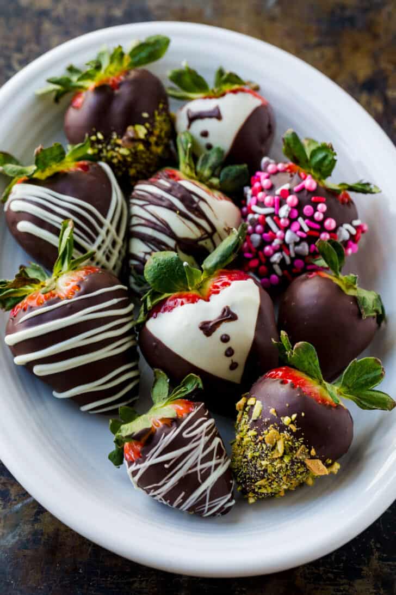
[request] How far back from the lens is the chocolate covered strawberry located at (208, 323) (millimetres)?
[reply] It's about 299mm away.
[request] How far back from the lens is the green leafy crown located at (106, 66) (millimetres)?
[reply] It's about 340mm away.
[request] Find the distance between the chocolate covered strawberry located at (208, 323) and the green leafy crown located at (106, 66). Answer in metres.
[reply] Estimated: 0.099m.
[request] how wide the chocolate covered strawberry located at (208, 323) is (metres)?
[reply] Probably around 0.039m.
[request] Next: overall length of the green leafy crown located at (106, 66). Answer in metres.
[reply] It's about 0.048m long.
